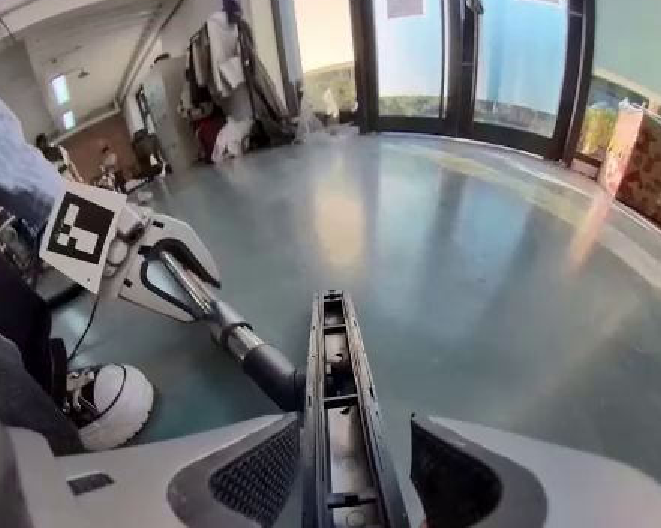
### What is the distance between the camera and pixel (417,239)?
About 41.7 cm.

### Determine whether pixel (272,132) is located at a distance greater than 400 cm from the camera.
no

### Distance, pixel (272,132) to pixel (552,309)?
Approximately 240.7 cm.

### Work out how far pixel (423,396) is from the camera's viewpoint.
Pixel (423,396) sits about 18.6 cm away.

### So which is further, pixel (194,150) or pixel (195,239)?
It's pixel (194,150).

